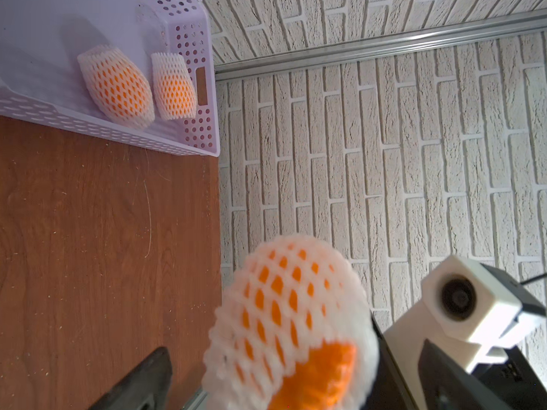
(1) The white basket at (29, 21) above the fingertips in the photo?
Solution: Yes.
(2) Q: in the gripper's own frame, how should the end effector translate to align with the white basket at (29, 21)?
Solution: 0.278 metres to the left / 0.133 metres up.
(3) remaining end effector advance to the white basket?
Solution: Approximately 0.255 metres.
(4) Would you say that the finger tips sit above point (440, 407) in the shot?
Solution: Yes.
